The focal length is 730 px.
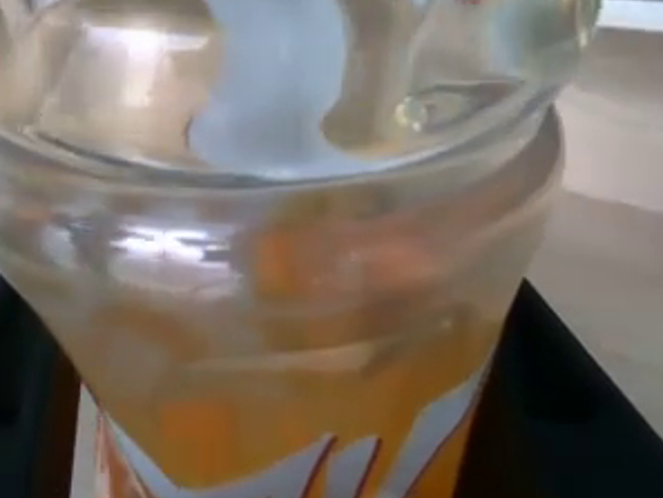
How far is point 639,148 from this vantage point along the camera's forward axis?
62.9 cm

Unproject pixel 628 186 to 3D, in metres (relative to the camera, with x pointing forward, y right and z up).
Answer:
(0.644, 0.236, 0.051)

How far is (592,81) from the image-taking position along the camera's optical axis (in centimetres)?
61.7

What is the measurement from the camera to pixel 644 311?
499 millimetres

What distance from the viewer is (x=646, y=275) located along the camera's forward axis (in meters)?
0.541

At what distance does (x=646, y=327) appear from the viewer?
48.4 cm

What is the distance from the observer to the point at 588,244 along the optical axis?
0.579 meters

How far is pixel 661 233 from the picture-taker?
604 millimetres

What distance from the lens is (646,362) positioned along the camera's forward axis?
0.450 m

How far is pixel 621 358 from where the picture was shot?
17.80 inches
